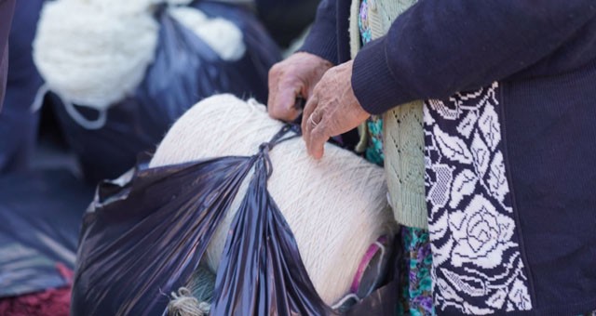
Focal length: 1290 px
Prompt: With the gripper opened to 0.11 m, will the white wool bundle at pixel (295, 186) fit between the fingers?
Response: no

